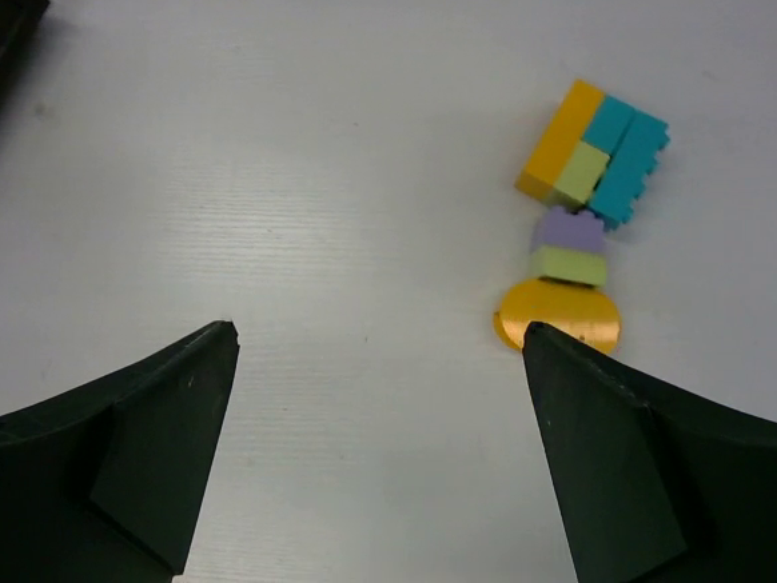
Q: Would a small pan to the left move the purple brick at (566, 230) closer to the edge of the picture?
A: yes
Q: From which side should air be blown at the yellow-green brick at (585, 168) to move it away from the photo's middle, left or right?
A: left
Q: Is the gripper's left side, from the camera's view, the side facing the purple brick at (566, 230)?
A: no
